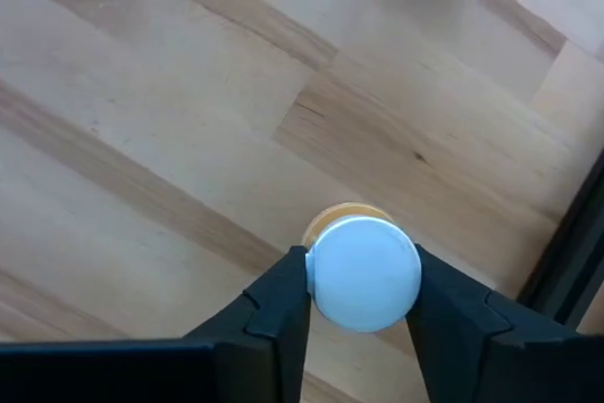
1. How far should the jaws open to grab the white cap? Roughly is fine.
About 3 centimetres
